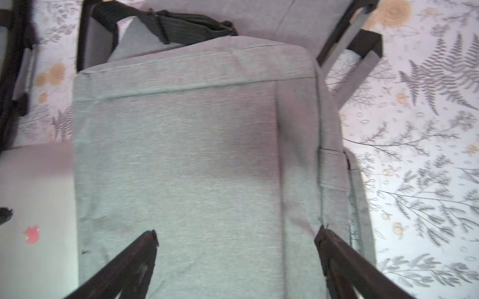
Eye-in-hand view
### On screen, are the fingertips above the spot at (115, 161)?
No

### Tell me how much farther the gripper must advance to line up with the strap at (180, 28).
8.3 in

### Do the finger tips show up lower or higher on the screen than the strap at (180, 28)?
Lower

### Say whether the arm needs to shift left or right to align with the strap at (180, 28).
Left

